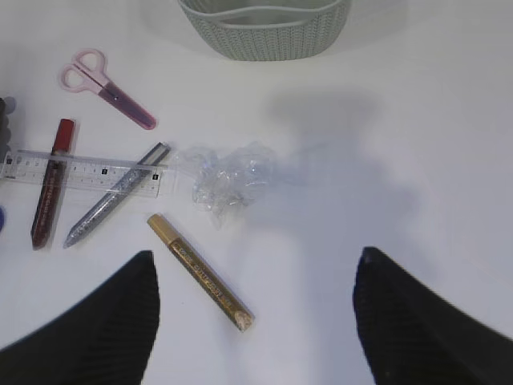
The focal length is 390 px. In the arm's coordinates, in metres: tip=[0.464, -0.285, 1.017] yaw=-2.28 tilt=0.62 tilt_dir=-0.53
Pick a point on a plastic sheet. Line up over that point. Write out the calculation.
Plastic sheet: at (225, 177)
Spot straight below the gripper: (281, 252)
Offset right in the image ~ -0.052 m
Offset up in the image ~ 0.070 m
Image right, in the arm's axes = (cos(yaw), sin(yaw)) = (cos(-2.28), sin(-2.28)) = (-0.651, -0.759)
Image up, in the arm's axes = (-sin(yaw), cos(yaw)) = (0.759, -0.651)
Move = offset right * image right + offset up * image up = -0.052 * (-0.651, -0.759) + 0.070 * (0.759, -0.651) = (0.087, -0.006) m
Goal = tip + move = (0.464, -0.285) + (0.087, -0.006) = (0.551, -0.291) m
Length of the move = sqrt(0.087**2 + (-0.006)**2) = 0.087 m
Lined up already (within 0.02 m)? 0.087 >= 0.02, so no
